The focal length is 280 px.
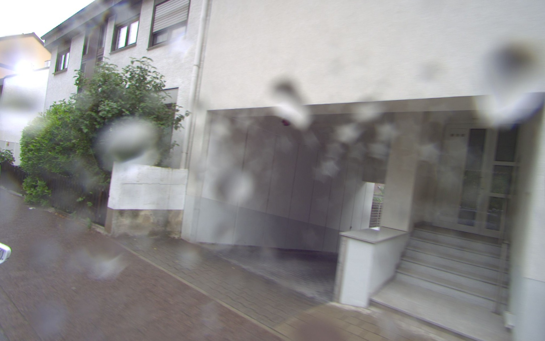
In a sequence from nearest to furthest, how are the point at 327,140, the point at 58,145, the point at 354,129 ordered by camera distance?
the point at 58,145
the point at 354,129
the point at 327,140

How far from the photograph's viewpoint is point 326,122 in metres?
8.48

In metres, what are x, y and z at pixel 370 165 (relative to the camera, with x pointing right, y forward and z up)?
(4.77, 13.82, 0.58)

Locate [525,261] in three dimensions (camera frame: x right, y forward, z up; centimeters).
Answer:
(280, 312, -89)

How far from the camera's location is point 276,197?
8.43 metres

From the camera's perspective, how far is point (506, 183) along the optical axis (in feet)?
19.2

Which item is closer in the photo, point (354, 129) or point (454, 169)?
point (454, 169)

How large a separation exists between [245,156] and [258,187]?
3.15 feet

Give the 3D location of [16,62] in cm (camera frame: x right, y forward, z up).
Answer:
(-2667, 2906, 1149)

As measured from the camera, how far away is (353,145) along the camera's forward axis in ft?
39.0

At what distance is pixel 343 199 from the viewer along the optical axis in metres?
12.3

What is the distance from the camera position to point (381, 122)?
24.6 ft

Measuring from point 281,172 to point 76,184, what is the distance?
16.8ft

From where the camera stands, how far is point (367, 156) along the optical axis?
540 inches

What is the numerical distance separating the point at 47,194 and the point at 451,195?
9.38m

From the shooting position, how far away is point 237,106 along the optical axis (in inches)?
218

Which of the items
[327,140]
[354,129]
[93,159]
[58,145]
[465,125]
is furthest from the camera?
[327,140]

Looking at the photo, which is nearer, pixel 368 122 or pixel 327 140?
pixel 368 122

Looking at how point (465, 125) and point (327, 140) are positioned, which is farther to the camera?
point (327, 140)

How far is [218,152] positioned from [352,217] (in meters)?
8.81

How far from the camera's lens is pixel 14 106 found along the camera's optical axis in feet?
60.6

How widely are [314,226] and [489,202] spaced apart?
5612 mm

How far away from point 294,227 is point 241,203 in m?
2.74
